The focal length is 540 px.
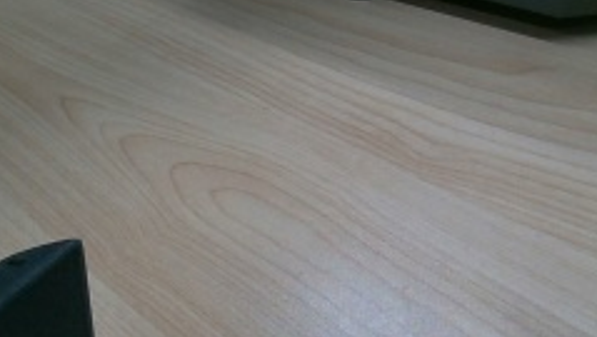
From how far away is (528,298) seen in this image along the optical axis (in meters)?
0.154

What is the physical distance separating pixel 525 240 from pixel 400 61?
5.21 inches

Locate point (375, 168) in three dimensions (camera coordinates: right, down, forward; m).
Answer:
(0.030, 0.000, 0.208)

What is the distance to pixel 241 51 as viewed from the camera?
0.300 metres

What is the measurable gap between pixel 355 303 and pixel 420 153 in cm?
7.9

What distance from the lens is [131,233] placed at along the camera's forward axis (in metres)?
0.188

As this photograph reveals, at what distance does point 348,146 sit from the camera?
222 mm

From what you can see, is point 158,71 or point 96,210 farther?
point 158,71

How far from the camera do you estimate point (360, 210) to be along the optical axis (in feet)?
0.623

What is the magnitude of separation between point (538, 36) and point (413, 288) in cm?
18.9

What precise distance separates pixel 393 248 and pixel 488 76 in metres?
0.125

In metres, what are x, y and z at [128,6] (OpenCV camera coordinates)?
(-0.111, -0.106, 0.367)

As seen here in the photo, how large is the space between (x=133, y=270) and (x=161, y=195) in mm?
38

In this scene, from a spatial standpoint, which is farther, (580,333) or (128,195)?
(128,195)

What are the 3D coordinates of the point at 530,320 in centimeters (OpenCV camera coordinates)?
(6.5, 4.3, 14.8)

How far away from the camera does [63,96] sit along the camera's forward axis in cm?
27.3

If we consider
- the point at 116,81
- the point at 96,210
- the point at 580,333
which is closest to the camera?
the point at 580,333

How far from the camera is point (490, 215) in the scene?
18.3 centimetres

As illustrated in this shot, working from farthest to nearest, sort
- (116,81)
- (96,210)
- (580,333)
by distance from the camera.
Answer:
(116,81) → (96,210) → (580,333)

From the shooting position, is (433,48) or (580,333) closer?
(580,333)

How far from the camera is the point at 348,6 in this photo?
342mm

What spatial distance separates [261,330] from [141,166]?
9.9 centimetres

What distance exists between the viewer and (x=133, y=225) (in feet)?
0.628
